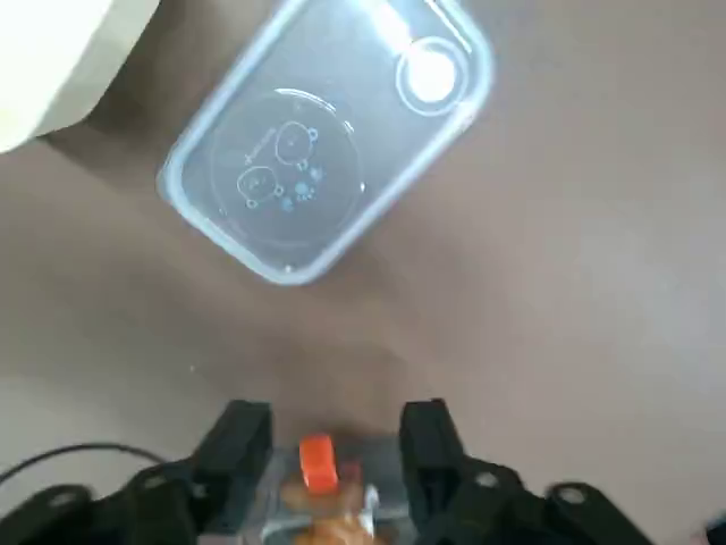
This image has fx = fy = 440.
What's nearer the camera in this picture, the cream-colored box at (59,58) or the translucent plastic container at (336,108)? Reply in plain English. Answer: Between the translucent plastic container at (336,108) and the cream-colored box at (59,58), the nearer to the camera turns out to be the cream-colored box.
